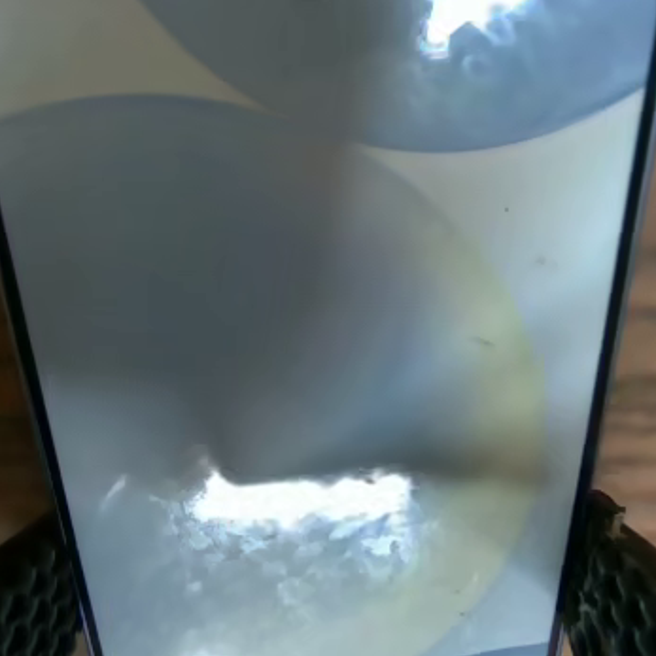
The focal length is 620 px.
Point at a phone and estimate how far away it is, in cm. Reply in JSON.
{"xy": [312, 180], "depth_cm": 7.0}
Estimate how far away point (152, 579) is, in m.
0.090
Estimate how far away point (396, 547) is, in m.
0.089
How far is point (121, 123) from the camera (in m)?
0.067
